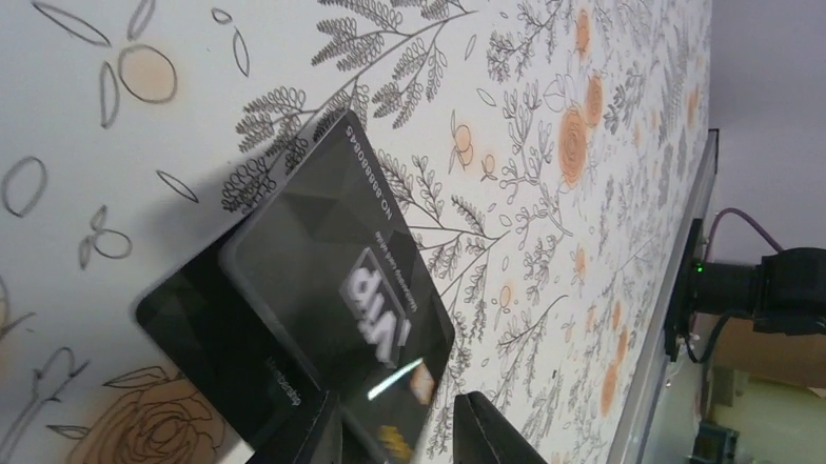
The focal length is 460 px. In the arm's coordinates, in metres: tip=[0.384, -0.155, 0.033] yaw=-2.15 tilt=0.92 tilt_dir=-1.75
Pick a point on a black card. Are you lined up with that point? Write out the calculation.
Black card: at (342, 285)
Going straight down, the gripper lands at: (339, 392)
Gap right in the picture: about 0.003 m
Gap up in the picture: about 0.025 m
Picture right, in the arm's axes = (cos(yaw), sin(yaw)) = (cos(-2.15), sin(-2.15)) = (-0.547, -0.837)
Picture up, in the arm's axes = (-sin(yaw), cos(yaw)) = (0.837, -0.547)
Move = gap right * picture right + gap up * picture up = 0.003 * (-0.547, -0.837) + 0.025 * (0.837, -0.547) = (0.019, -0.016) m
Goal = tip + move = (0.384, -0.155) + (0.019, -0.016) = (0.403, -0.171) m
Length of the move = sqrt(0.019^2 + (-0.016)^2) = 0.025 m
Lined up (within 0.02 m)? 0.025 >= 0.02, so no
